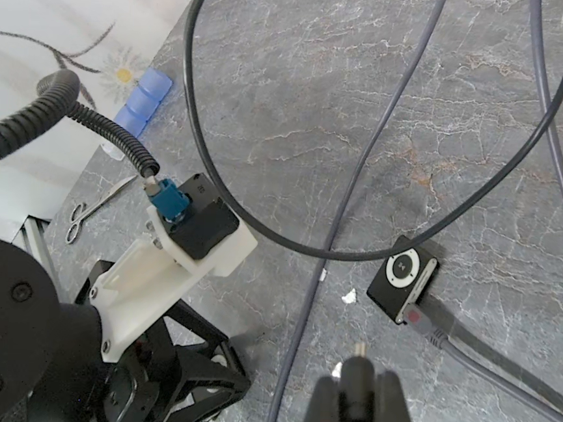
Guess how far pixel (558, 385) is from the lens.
7.7 in
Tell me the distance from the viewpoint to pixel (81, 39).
25.8 in
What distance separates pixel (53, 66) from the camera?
25.8 in
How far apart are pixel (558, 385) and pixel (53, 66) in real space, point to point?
27.2 in
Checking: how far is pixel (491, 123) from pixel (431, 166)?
1.8 in
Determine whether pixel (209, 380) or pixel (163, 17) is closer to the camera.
pixel (209, 380)
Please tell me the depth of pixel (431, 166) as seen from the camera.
10.9 in
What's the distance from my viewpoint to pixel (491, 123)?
10.1 in
